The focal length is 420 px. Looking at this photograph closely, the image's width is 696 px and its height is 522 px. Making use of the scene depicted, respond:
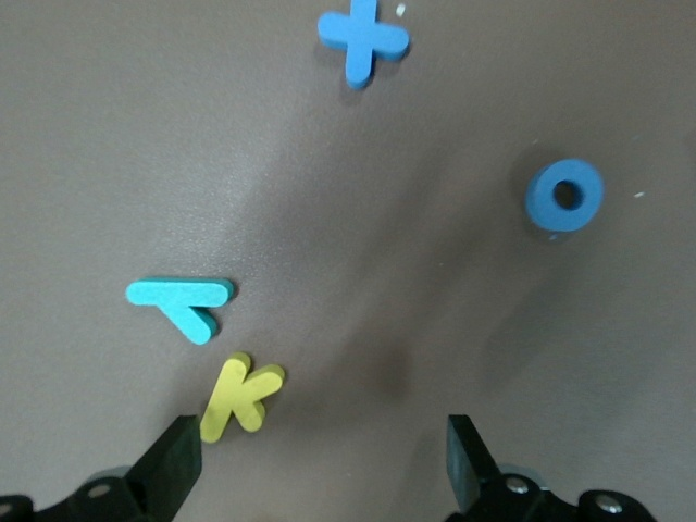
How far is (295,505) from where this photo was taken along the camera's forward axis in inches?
6.34

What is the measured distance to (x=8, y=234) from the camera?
0.481 ft

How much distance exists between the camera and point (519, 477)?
106 mm

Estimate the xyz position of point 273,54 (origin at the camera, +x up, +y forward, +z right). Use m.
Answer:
(0.072, 0.143, -0.027)

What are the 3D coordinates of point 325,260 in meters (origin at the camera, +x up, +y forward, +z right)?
(0.002, 0.151, -0.009)

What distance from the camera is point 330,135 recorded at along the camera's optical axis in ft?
0.480

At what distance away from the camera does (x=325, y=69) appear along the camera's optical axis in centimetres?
14.4

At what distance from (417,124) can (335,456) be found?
12.6 centimetres

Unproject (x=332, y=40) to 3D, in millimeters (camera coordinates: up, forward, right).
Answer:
(74, 138, -6)

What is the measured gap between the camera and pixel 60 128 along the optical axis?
5.64 inches

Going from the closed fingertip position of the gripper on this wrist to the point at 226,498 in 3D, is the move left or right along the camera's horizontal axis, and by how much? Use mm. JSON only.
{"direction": "left", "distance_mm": 37}

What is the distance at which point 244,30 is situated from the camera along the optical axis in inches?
5.58

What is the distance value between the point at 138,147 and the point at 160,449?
0.326ft

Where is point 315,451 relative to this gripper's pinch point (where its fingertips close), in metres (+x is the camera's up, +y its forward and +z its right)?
(-0.008, -0.005, -0.003)

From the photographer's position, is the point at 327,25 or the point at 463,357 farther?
the point at 463,357

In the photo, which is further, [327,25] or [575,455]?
[575,455]

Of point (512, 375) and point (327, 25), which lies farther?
point (512, 375)

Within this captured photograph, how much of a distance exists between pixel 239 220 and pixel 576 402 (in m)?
0.144

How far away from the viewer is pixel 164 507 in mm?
121

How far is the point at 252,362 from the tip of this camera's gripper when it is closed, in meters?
0.038

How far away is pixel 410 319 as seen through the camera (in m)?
0.154

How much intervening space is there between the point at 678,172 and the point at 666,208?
0.013m

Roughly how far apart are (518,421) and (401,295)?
67 millimetres

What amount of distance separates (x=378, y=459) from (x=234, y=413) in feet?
0.188

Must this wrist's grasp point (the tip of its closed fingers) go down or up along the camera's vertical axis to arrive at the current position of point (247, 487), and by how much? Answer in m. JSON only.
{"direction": "down", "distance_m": 0.022}
